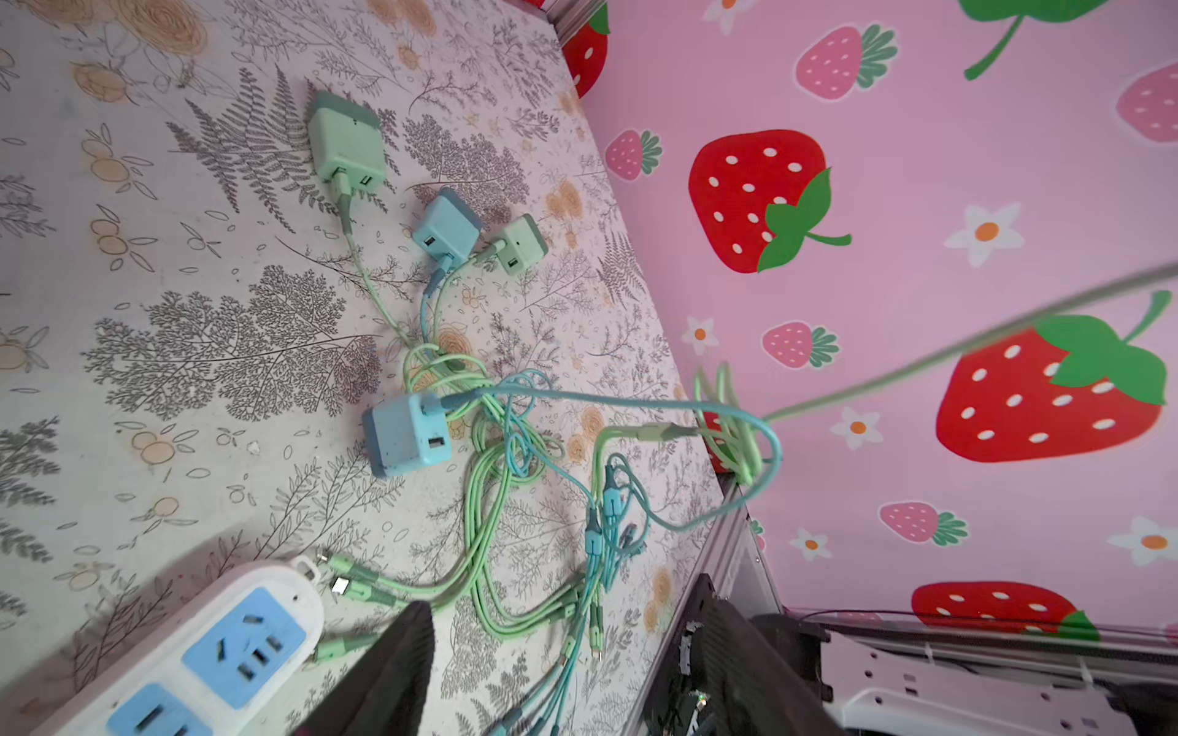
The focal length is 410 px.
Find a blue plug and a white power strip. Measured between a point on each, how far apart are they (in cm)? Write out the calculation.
Blue plug: at (407, 433), depth ~ 24.5 cm
White power strip: at (198, 678), depth ~ 17.1 cm
Gap in the image plane ~ 10.5 cm
Depth gap = 24.5 - 17.1 = 7.4 cm
Total distance = sqrt(gap in the image plane**2 + depth gap**2) = sqrt(10.5**2 + 7.4**2) = 12.8 cm
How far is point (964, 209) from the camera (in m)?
0.456
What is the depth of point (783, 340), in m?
0.604
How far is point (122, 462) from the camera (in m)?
0.187
